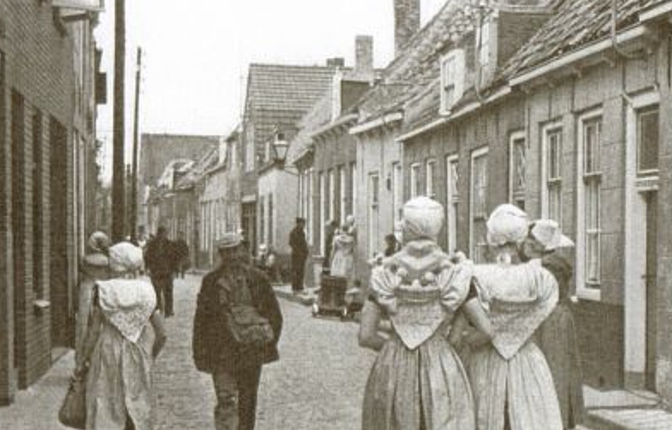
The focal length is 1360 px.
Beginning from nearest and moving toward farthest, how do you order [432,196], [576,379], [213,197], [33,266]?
1. [576,379]
2. [33,266]
3. [432,196]
4. [213,197]

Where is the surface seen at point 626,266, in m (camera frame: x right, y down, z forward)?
(2.93, 0.52, 13.65)

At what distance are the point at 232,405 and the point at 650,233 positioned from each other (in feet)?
18.1

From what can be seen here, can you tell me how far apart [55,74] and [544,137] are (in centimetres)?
612

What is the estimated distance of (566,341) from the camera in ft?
32.1

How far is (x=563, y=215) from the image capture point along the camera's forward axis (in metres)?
15.8

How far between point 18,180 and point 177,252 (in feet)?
43.4

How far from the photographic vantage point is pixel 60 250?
58.3 ft

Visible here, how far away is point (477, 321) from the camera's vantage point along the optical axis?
20.5 feet

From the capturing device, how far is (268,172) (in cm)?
4865

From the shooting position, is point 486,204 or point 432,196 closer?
point 486,204

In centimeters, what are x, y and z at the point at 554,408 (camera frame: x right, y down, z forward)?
(102, 90, 632)

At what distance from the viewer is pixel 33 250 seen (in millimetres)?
14904

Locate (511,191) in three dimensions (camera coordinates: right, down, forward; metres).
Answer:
(2.39, -0.33, 18.45)

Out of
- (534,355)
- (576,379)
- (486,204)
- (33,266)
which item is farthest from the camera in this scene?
(486,204)

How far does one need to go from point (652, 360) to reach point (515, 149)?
557 centimetres

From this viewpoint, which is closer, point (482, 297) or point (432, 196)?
point (482, 297)

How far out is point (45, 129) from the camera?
625 inches

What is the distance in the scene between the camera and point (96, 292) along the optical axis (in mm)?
8590

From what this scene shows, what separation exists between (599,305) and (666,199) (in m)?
2.55

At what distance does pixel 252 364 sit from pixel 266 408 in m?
3.56

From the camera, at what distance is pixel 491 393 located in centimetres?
630

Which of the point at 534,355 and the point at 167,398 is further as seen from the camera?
the point at 167,398
